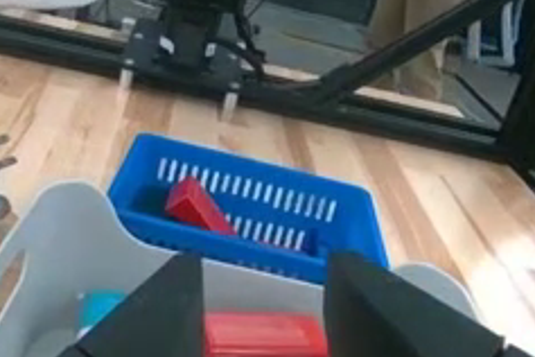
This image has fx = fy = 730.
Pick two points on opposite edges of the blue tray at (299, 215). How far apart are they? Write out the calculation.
Real size ~ 15.9 cm
Opposite edges: (113, 179), (383, 247)
Size in pixels = sqrt((383 - 113)**2 + (247 - 179)**2) = 278 px
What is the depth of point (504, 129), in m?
0.79
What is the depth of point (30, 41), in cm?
75.3
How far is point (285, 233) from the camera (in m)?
0.48
